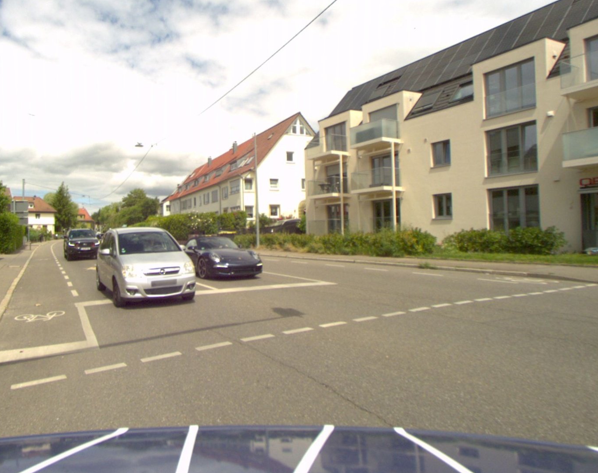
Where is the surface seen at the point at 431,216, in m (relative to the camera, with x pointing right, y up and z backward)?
(6.62, 1.06, -23.85)

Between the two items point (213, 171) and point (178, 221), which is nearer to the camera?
point (178, 221)

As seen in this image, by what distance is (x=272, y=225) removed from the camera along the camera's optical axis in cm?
4309

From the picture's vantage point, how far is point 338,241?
22.8m

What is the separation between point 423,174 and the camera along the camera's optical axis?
2409 cm

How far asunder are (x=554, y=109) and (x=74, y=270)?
21.2m

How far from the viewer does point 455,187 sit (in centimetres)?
2285

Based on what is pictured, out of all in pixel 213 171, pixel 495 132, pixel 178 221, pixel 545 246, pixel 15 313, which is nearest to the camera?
pixel 15 313

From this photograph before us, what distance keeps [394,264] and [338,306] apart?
9.44 metres

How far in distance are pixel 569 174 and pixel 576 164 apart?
1701 millimetres

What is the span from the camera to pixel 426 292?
10.7m

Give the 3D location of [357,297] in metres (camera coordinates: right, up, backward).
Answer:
(1.16, -1.36, -9.57)

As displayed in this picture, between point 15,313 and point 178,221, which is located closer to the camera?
point 15,313

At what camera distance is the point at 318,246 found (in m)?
23.5

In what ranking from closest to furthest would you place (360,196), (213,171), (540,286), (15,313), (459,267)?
1. (15,313)
2. (540,286)
3. (459,267)
4. (360,196)
5. (213,171)

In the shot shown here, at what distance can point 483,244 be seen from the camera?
20201mm

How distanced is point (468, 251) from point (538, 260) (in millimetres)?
4777

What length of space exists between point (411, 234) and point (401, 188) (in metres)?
5.60

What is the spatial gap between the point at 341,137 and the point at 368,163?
3190 mm

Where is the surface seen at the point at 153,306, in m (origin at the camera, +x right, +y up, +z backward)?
(-3.08, -1.49, -8.02)

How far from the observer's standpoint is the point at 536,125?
20175mm

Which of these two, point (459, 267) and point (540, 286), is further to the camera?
point (459, 267)

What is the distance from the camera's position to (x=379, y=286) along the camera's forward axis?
37.8ft
